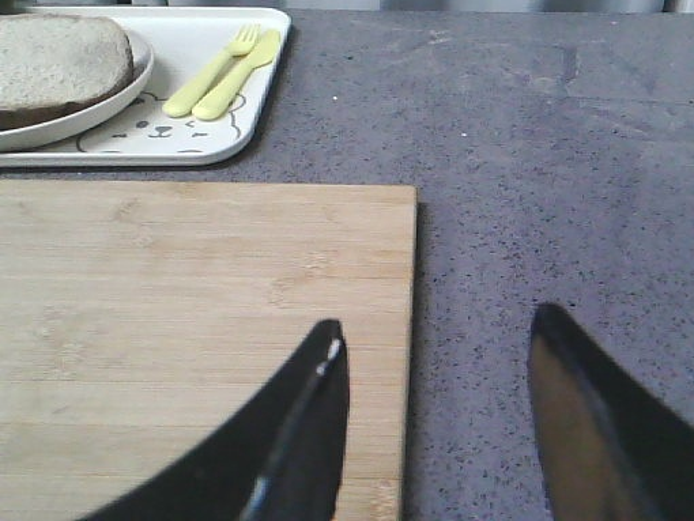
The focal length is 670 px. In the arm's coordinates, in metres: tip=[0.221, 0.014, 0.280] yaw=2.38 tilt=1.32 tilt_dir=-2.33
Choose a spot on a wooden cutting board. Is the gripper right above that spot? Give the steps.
Wooden cutting board: pixel (203, 305)
Where the gripper would land: below the image
Gap right in the image ≈ -0.125 m
Gap up in the image ≈ 0.167 m
Image right, in the arm's axes = (cos(yaw), sin(yaw)) = (cos(2.38), sin(2.38)) = (-0.724, 0.690)
Image up, in the arm's axes = (-sin(yaw), cos(yaw)) = (-0.690, -0.724)
Move = gap right × image right + gap up × image up = -0.125 × (-0.724, 0.690) + 0.167 × (-0.690, -0.724) = (-0.025, -0.207) m
Goal = tip + move = (0.221, 0.014) + (-0.025, -0.207) = (0.196, -0.193) m
Distance to move = √((-0.025)² + (-0.207)²) = 0.209 m
Lined up (within 0.02 m)? 0.209 ≥ 0.02, so no
